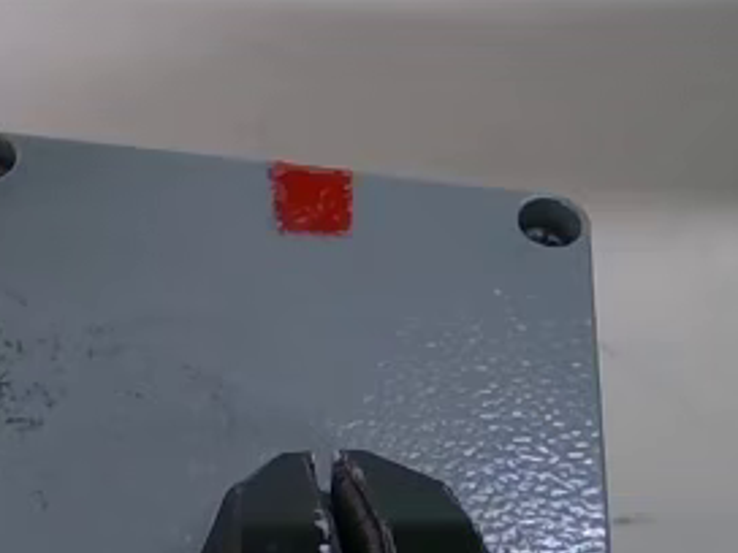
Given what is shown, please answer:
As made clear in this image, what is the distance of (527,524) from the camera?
10.0 centimetres

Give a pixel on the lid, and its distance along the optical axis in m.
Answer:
[172, 364], 0.106 m

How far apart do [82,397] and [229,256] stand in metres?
0.023

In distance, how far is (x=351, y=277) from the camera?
116 millimetres

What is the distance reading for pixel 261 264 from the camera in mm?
115

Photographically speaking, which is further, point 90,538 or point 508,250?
point 508,250

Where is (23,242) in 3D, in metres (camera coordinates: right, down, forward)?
(-0.037, -0.004, 0.112)

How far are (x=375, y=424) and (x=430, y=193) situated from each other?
0.104ft

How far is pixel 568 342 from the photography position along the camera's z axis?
0.117 m

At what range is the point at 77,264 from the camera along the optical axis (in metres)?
0.112

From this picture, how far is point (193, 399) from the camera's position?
10.4 cm

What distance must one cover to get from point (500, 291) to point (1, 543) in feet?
0.194

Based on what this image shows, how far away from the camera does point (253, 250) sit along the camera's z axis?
117 millimetres

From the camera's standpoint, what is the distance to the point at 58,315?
0.352 ft

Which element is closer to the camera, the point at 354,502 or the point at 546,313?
the point at 354,502

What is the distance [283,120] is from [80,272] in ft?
0.335

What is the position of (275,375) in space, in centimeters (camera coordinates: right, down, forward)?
(-1.0, 1.0, 10.7)

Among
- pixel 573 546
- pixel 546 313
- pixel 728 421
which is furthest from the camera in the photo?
pixel 728 421
